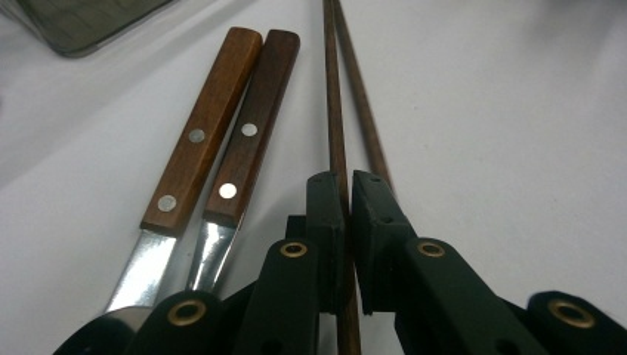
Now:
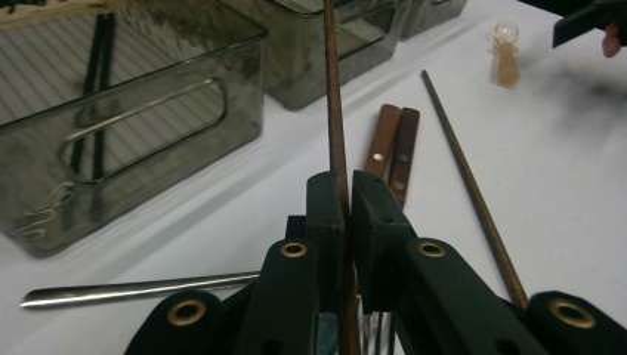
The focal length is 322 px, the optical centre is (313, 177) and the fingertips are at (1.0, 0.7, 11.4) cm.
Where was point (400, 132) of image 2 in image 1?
[252, 79]
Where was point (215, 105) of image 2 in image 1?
out of view
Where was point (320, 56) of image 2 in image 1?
out of view
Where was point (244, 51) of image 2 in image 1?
out of view
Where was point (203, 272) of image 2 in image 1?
out of view
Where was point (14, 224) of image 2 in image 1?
out of view
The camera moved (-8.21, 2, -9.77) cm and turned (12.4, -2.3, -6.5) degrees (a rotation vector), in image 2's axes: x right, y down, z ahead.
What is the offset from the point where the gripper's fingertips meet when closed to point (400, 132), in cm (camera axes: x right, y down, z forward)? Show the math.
Match in image 1: (252, 79)
Lens distortion: small
Without the rotation = (252, 79) rotated by (-12.4, 2.3, 6.5) degrees = (275, 147)
Parallax in x = 275 - 400 = -125 px
Pixels from centre = 275 - 313 = -38 px
Depth = (focal length * move right - pixels from centre * move ahead) / parallax = (322 * (-8.21) - (-38) * (-9.77)) / (-125) = (-2643.62 - 371.26) / (-125) = -3014.88 / (-125) = 24.1 cm
Right of the camera = (x - centre x) * depth / focal length = (400 - 313) * 24.1 / 322 = 6.5 cm
Down from the camera = (y - centre y) * depth / focal length = (132 - 177) * 24.1 / 322 = -3.4 cm
From the fingertips = (right, down, depth) - fingertips = (6.5, -3.4, 24.1) - (1.0, 0.7, 11.4) = (5.5, -4.1, 12.7) cm
Between the fingers? no
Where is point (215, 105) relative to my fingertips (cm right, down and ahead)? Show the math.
Match in image 1: out of view, so can't triangulate
Depth by eye ≈ 18.3 cm
Right of the camera = (x - centre x) * depth / focal length = (215 - 313) * 18.3 / 322 = -5.6 cm
Down from the camera = (y - centre y) * depth / focal length = (105 - 177) * 18.3 / 322 = -4.1 cm
From the fingertips = (right, down, depth) - fingertips = (-5.6, -4.1, 18.3) - (1.0, 0.7, 11.4) = (-6.6, -4.8, 6.9) cm
Between the fingers? no
